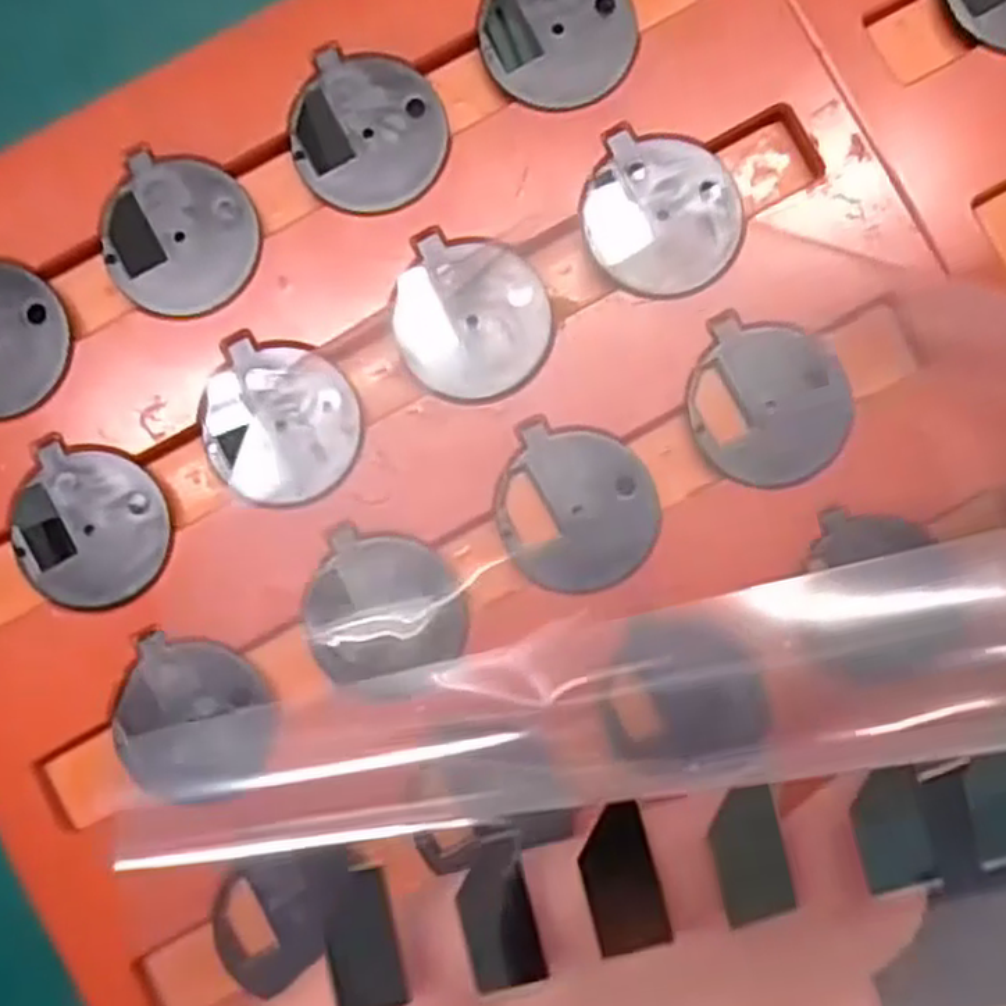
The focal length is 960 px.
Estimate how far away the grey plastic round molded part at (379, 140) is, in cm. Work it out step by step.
Opposite edges: (369, 52), (369, 215)
Actual size ≈ 3.0 cm
Size in pixels = 215 - 52 = 163 px
Depth = focal length × actual size / size in pixels = 960 × 3.0 / 163 = 17.7 cm
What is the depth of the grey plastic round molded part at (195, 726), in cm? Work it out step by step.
Opposite edges: (194, 638), (194, 800)
Actual size ≈ 2.9 cm
Size in pixels = 800 - 638 = 162 px
Depth = focal length × actual size / size in pixels = 960 × 2.9 / 162 = 17.2 cm
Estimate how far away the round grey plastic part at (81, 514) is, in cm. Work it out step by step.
Opposite edges: (90, 446), (90, 610)
Actual size ≈ 3.0 cm
Size in pixels = 610 - 446 = 164 px
Depth = focal length × actual size / size in pixels = 960 × 3.0 / 164 = 17.6 cm
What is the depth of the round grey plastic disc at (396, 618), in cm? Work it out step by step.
Opposite edges: (301, 612), (470, 612)
Actual size ≈ 3.1 cm
Size in pixels = 470 - 301 = 169 px
Depth = focal length × actual size / size in pixels = 960 × 3.1 / 169 = 17.6 cm
